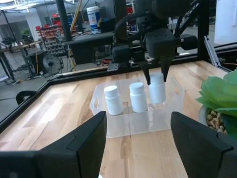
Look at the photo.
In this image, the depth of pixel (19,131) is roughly 486 mm.
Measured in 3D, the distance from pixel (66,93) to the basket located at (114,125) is 414 mm.
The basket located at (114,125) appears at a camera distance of 345 mm.
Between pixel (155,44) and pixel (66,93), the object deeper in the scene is pixel (66,93).
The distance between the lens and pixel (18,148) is 413 mm.
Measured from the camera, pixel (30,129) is 489 mm away.
